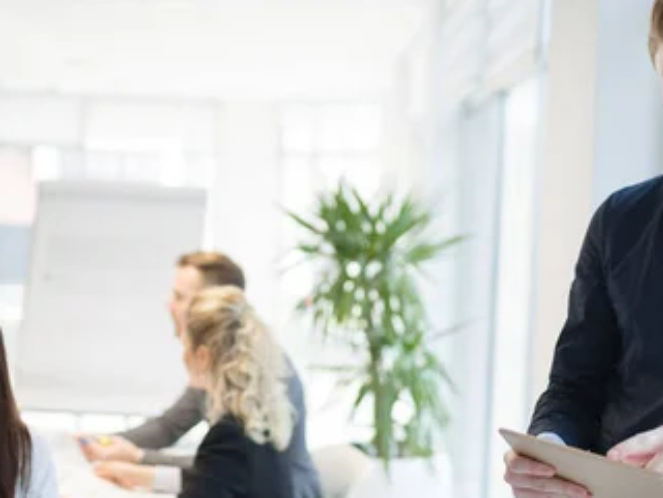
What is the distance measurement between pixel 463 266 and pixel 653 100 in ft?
13.5

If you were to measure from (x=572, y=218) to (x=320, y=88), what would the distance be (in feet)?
37.0

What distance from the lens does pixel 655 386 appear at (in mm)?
1396

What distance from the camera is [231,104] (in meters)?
15.0

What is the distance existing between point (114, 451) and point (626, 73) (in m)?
2.04

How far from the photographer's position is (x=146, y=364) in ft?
17.1

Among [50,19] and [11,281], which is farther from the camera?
[11,281]

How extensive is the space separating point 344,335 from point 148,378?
3.15ft

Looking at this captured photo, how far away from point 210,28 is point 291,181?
5608mm

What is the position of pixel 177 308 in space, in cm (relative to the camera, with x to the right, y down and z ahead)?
(-60, 23, 423)

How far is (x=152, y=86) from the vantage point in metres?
14.2

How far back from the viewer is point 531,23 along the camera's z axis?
12.3 feet

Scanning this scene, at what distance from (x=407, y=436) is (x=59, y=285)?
5.99 ft

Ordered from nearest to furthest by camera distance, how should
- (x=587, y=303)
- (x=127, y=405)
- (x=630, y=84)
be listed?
(x=587, y=303)
(x=630, y=84)
(x=127, y=405)

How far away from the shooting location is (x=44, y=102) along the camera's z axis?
14.6m

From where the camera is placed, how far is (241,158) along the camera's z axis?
15.0 m

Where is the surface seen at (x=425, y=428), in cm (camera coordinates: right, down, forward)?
(47, 90, 544)

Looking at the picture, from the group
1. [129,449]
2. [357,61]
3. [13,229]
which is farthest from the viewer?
[13,229]

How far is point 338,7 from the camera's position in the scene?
27.2 feet

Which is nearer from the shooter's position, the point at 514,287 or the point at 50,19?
the point at 514,287

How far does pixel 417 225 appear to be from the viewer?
5029 mm

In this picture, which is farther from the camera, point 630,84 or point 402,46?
point 402,46

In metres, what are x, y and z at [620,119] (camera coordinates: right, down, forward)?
(0.69, -0.31, 2.62)
